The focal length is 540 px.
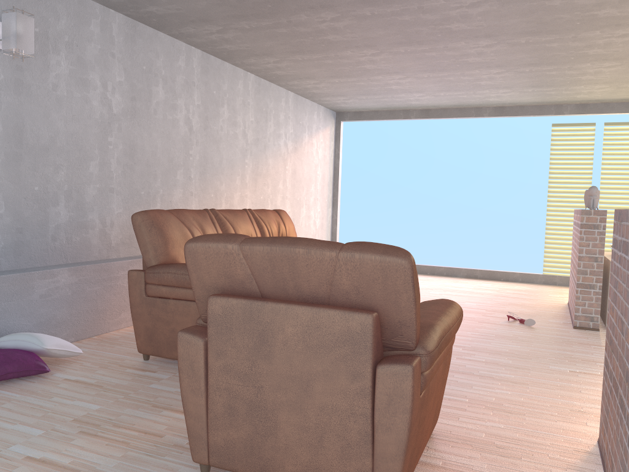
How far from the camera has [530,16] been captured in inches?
160

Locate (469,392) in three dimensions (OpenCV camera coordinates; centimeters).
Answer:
(88, 88, 308)

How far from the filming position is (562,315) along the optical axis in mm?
5403

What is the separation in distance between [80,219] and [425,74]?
12.7 ft

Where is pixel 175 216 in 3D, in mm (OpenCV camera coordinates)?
(-919, -132, 3599)

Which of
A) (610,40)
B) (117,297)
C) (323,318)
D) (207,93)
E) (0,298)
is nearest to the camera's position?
(323,318)

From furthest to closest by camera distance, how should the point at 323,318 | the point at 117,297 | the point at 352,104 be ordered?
the point at 352,104
the point at 117,297
the point at 323,318

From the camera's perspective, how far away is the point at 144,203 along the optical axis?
4667 mm

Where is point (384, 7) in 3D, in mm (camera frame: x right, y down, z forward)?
(511, -1661, 3955)

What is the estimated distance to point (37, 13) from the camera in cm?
361

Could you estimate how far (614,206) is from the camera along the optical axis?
23.7ft

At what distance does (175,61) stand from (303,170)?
300 cm

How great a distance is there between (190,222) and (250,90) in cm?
296

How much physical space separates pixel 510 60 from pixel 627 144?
292 centimetres

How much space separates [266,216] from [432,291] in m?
2.83

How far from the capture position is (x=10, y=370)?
295 cm

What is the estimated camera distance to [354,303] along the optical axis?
179 cm

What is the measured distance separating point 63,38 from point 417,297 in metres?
3.34

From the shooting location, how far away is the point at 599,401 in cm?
300

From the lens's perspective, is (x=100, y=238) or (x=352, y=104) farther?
(x=352, y=104)

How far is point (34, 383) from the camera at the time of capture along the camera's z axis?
2.98 m

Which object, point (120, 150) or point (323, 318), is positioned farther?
point (120, 150)

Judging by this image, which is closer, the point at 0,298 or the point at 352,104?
the point at 0,298
